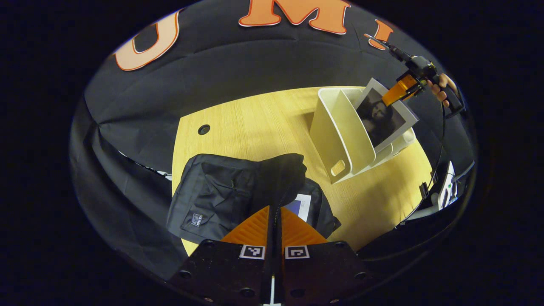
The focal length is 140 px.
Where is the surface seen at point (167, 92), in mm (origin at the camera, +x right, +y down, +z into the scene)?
(-425, -292, 374)

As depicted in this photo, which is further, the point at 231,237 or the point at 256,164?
the point at 256,164

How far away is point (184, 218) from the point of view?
284mm

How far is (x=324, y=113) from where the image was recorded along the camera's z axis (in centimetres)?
32.8

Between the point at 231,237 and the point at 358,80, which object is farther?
the point at 358,80

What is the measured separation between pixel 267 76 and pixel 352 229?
703 mm

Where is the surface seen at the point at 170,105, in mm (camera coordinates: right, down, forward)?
(-453, -258, 444)

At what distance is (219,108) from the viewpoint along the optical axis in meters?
0.564

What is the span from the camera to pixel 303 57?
379 mm

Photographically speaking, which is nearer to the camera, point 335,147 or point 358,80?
point 335,147

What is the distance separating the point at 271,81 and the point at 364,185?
0.583 m

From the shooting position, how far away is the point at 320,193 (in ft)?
1.143

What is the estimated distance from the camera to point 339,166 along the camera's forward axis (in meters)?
0.393

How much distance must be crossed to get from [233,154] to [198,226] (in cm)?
28.8

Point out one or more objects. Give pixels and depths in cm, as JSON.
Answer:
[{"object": "black fabric schoolbag", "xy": [221, 199], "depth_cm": 34.1}, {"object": "pale wooden tabletop", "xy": [255, 123], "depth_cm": 51.1}, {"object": "white-and-blue cover", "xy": [299, 204], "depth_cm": 33.5}, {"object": "dark portrait cover", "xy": [382, 116], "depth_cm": 25.4}]

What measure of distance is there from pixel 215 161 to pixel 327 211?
371 millimetres

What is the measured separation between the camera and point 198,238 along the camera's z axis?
26.7cm

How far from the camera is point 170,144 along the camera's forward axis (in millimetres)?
674
